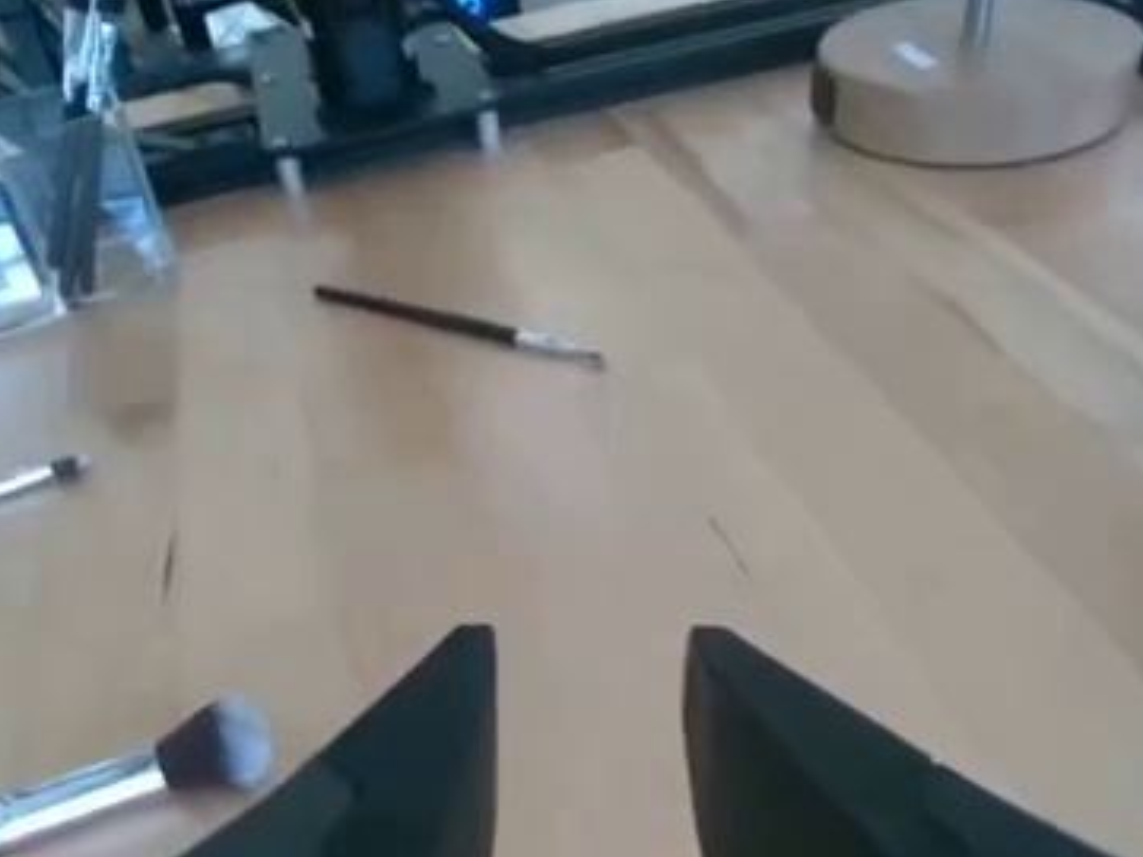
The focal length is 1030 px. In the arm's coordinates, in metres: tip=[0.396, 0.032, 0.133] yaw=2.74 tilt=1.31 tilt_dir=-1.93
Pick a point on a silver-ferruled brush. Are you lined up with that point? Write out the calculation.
Silver-ferruled brush: at (103, 779)
Going straight down, the gripper lands: below the image
Error right in the image ≈ -0.126 m
Error up in the image ≈ 0.090 m
Image right, in the arm's axes = (cos(yaw), sin(yaw)) = (cos(2.74), sin(2.74)) = (-0.920, 0.391)
Image up, in the arm's axes = (-sin(yaw), cos(yaw)) = (-0.391, -0.920)
Move = error right × image right + error up × image up = -0.126 × (-0.920, 0.391) + 0.090 × (-0.391, -0.920) = (0.081, -0.132) m
Target = tip + move = (0.396, 0.032) + (0.081, -0.132) = (0.477, -0.100) m
Length of the move = √(0.081² + (-0.132)²) = 0.155 m
Lined up (within 0.02 m)? 0.155 ≥ 0.02, so no
